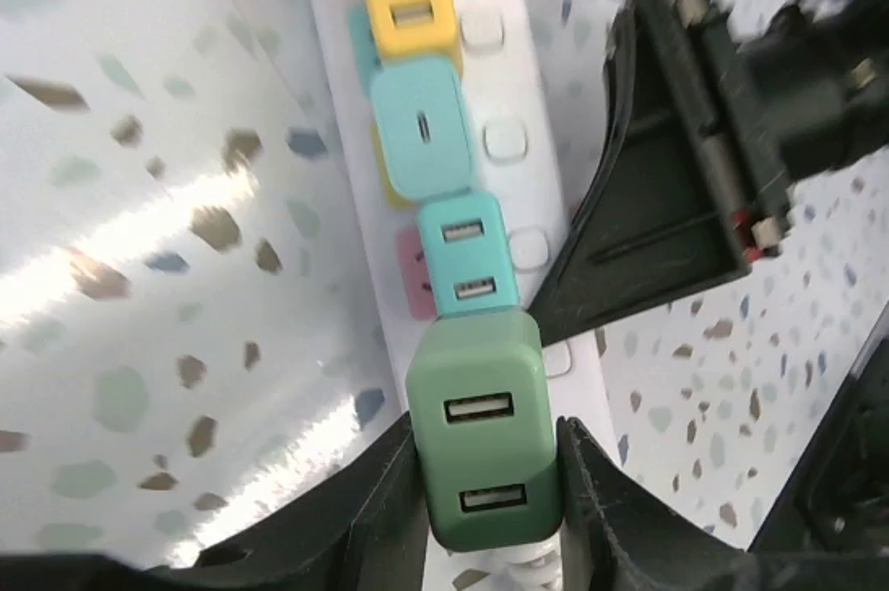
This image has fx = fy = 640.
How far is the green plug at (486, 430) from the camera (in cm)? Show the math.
True size ~ 2.6 cm
Opposite edges: (416, 441), (551, 421)
Apparent size = sqrt((551 - 416)**2 + (441 - 421)**2) = 136 px
Distance from the camera = focal length * true size / apparent size = 640 * 2.6 / 136 = 12.2 cm
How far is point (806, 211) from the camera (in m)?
0.483
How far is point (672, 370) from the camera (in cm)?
37.0
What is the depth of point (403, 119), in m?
0.190
